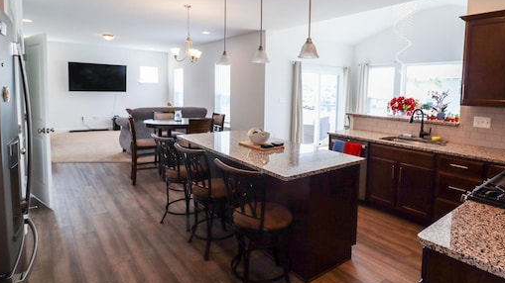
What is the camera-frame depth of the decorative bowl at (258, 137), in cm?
296.9
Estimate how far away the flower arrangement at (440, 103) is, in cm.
412.9
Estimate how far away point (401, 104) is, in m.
3.869
